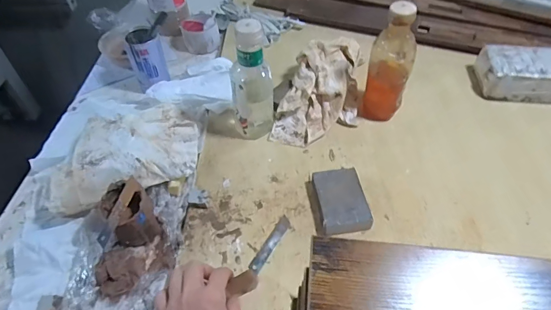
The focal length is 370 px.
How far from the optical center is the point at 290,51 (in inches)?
33.31

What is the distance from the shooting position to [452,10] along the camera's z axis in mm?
885

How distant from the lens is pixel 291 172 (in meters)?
0.609

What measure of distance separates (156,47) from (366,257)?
1.931 ft

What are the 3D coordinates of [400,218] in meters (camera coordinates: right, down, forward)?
(0.187, 0.095, 0.554)

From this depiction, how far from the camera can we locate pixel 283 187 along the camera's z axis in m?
0.590

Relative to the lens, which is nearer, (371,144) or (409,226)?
(409,226)

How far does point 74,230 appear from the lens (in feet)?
1.795

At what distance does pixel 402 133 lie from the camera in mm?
662

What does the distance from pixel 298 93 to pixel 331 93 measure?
59 millimetres

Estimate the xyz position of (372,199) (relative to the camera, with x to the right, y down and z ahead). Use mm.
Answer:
(150, 69, 576)

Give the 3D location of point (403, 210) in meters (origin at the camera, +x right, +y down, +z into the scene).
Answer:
(0.195, 0.084, 0.563)

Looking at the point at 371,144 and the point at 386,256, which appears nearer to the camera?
the point at 386,256

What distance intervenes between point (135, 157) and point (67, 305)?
0.217m

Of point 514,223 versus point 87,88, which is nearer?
point 514,223

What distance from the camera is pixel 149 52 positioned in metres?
0.698

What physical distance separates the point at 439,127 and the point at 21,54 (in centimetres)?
164.4

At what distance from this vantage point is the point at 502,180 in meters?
0.592

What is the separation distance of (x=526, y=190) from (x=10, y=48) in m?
1.825

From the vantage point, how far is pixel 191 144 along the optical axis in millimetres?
617

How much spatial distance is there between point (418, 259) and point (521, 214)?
0.369 meters

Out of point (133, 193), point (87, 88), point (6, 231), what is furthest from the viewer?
point (87, 88)

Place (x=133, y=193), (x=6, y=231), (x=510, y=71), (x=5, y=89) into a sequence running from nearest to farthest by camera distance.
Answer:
(x=133, y=193) < (x=6, y=231) < (x=510, y=71) < (x=5, y=89)
